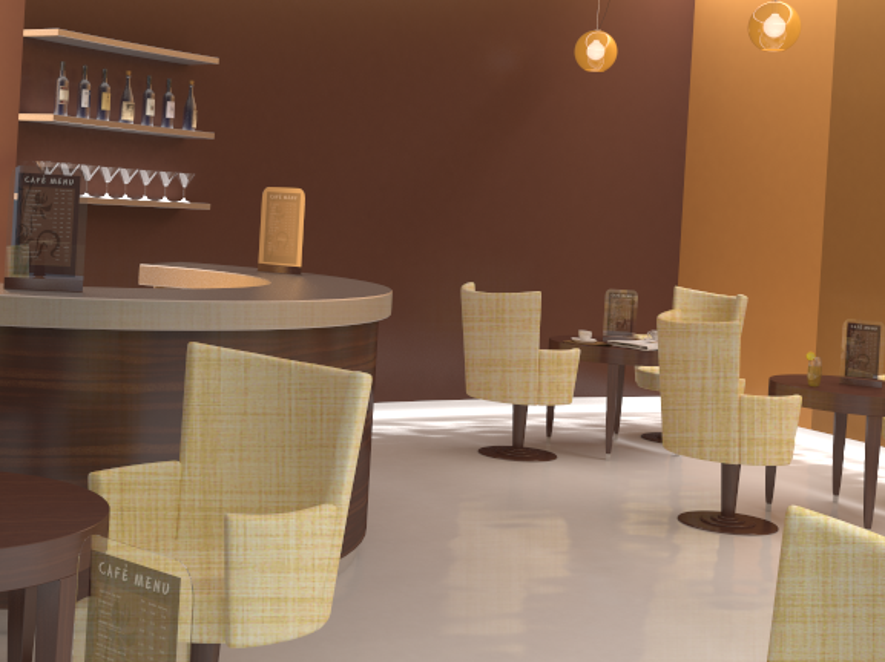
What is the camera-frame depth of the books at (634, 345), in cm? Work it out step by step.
Opposite edges: (604, 344), (658, 346)
Actual span across the line of sight ≈ 33.3 cm
Apparent span = sqrt((658 - 604)^2 + (346 - 344)^2) = 54 px
Focal length ≈ 1360 px
Distance = focal length * actual span / apparent span = 1360 * 33.3 / 54 = 838.7 cm
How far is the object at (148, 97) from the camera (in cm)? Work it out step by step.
Opposite edges: (150, 75), (145, 126)
Actual span across the line of sight ≈ 29.4 cm
Apparent span = sqrt((150 - 145)^2 + (126 - 75)^2) = 51 px
Distance = focal length * actual span / apparent span = 1360 * 29.4 / 51 = 784.0 cm
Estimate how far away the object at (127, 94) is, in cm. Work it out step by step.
Opposite edges: (131, 72), (126, 123)
Actual span across the line of sight ≈ 28.8 cm
Apparent span = sqrt((131 - 126)^2 + (123 - 72)^2) = 51 px
Distance = focal length * actual span / apparent span = 1360 * 28.8 / 51 = 768.0 cm
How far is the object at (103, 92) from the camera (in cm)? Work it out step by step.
Opposite edges: (106, 69), (103, 120)
Actual span across the line of sight ≈ 28.2 cm
Apparent span = sqrt((106 - 103)^2 + (120 - 69)^2) = 51 px
Distance = focal length * actual span / apparent span = 1360 * 28.2 / 51 = 752.0 cm
